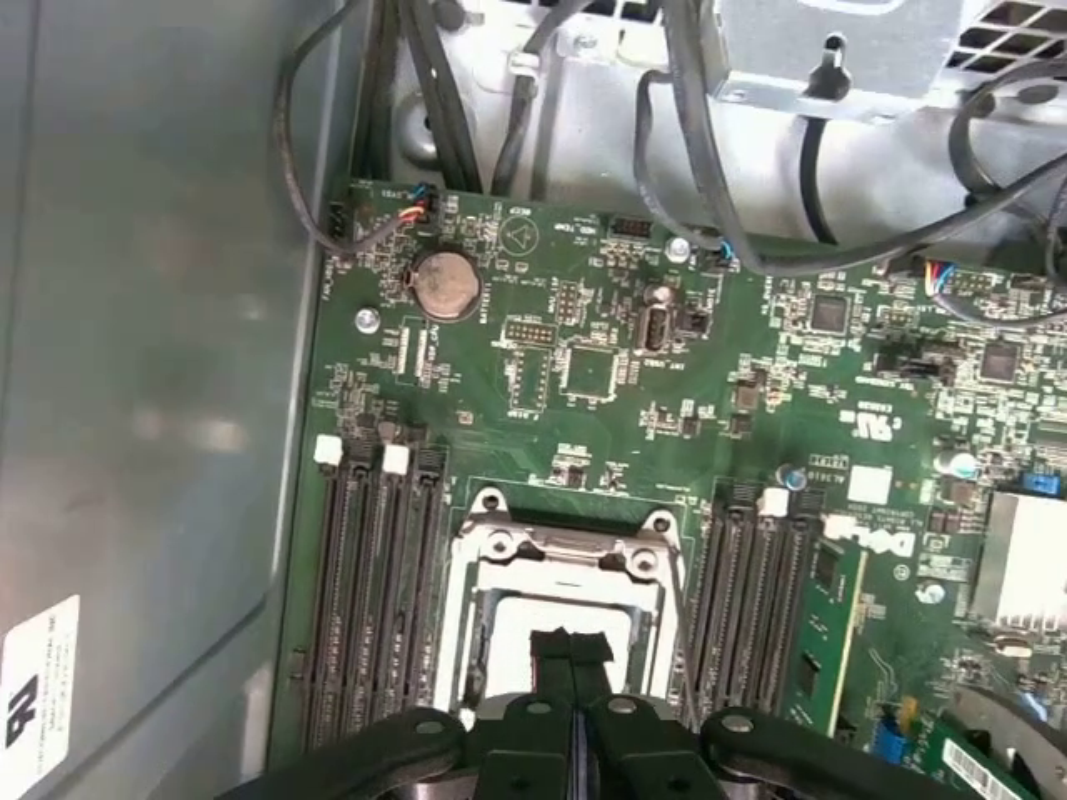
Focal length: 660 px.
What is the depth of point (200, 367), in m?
0.148
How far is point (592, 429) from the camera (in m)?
0.216
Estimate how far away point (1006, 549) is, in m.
0.210
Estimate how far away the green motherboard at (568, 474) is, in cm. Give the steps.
Real span ≈ 25.0 cm
Edge pixels: (300, 473), (1054, 477)
Apparent span = √((1054 − 300)² + (477 − 473)²) = 754 px
Distance = focal length × real span / apparent span = 660 × 25.0 / 754 = 21.9 cm
